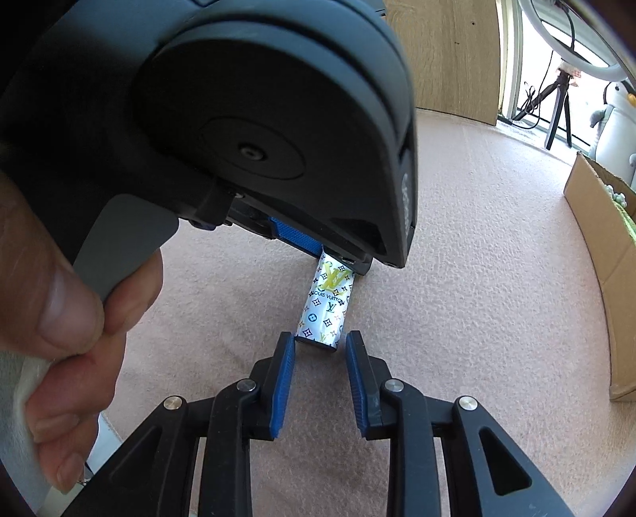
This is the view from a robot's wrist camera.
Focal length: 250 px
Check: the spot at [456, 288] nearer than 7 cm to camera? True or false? false
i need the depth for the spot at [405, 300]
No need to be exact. 14 cm
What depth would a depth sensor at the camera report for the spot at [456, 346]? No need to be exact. 12 cm
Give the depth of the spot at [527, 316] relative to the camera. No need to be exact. 12 cm
